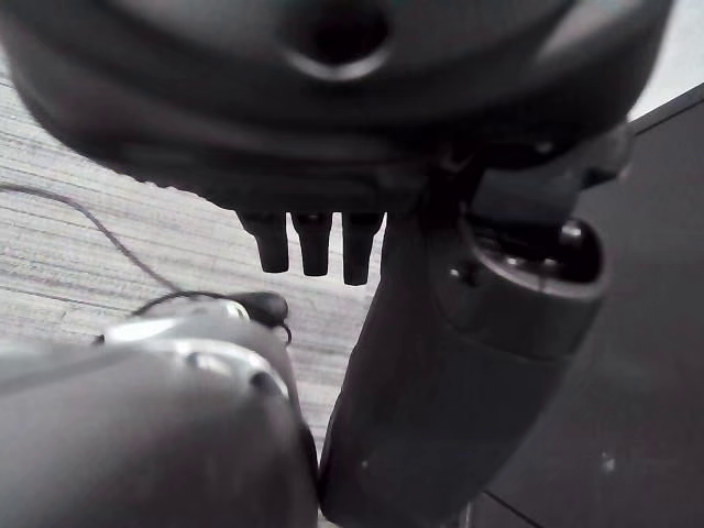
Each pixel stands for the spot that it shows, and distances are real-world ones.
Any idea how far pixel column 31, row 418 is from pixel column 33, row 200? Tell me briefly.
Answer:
They're about 70.0 centimeters apart.
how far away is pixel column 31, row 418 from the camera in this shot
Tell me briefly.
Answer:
Maybe 6.7 centimeters.
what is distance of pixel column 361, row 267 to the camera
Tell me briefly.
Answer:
The camera is 15.4 centimeters from pixel column 361, row 267.
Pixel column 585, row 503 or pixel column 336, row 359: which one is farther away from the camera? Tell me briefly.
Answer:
Pixel column 336, row 359 sits farther back.
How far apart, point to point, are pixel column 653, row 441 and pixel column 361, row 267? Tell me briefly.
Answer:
About 27.4 centimeters, straight-line.
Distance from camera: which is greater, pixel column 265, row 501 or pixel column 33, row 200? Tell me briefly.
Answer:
Pixel column 33, row 200 sits farther back.
